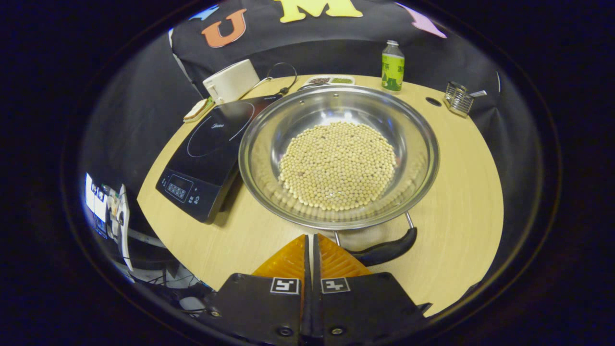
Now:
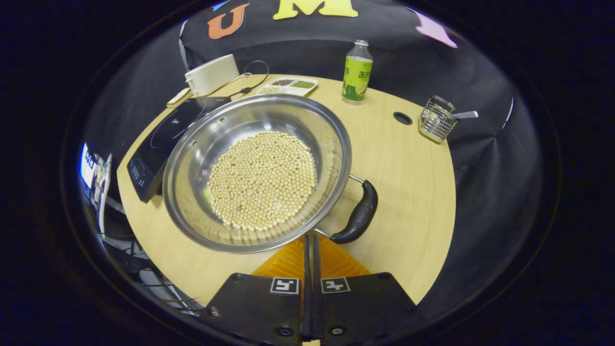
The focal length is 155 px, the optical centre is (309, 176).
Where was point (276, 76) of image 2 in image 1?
[306, 76]
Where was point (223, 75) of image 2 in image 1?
[246, 80]
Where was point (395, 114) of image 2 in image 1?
[426, 99]
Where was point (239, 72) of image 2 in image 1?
[259, 77]
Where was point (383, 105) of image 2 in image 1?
[414, 92]
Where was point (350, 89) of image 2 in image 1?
[391, 81]
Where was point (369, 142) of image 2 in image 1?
hidden
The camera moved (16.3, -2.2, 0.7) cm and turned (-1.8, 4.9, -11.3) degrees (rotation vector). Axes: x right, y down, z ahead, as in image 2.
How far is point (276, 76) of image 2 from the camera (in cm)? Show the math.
Match in image 1: (306, 76)
Lens distortion: too large to triangulate
Estimated depth ≈ 49.4 cm
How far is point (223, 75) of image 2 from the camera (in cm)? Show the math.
Match in image 1: (246, 80)
Lens distortion: too large to triangulate
Estimated depth ≈ 44.5 cm
